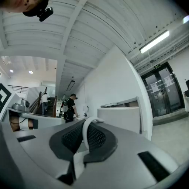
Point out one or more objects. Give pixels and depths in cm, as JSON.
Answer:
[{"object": "thin white handle", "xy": [85, 134], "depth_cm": 9.5}]

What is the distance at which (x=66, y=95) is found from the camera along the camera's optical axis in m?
4.452

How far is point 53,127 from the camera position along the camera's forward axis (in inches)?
2.40

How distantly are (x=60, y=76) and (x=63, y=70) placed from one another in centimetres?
29.7

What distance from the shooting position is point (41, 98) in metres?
3.328

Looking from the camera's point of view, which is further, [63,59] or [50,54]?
[63,59]

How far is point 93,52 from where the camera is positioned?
1539mm

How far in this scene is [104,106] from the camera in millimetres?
1484

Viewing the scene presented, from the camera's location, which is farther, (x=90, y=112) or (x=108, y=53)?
(x=90, y=112)

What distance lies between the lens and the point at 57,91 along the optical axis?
10.805 ft

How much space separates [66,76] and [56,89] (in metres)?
1.367

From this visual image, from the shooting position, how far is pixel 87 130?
9.7 centimetres

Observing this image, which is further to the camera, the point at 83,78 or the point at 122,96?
the point at 83,78

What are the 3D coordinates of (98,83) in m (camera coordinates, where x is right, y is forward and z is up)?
(0.142, 1.809, 0.380)

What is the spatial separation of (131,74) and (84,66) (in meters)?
1.734

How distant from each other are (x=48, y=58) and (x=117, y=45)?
83.37 inches

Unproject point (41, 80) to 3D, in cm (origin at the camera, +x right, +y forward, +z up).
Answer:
(-345.4, 262.7, 88.6)

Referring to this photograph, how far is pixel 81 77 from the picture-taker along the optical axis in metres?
2.675
